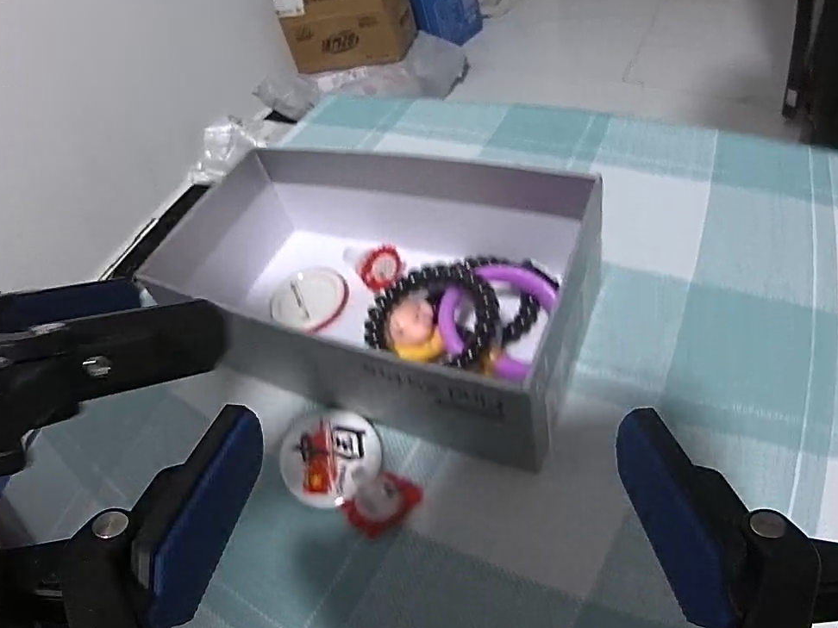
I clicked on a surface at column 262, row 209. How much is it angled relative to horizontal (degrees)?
90

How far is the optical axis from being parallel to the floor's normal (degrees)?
41

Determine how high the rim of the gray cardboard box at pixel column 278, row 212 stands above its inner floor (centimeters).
6

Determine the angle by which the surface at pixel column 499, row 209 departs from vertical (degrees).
5

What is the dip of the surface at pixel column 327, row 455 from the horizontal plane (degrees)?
6

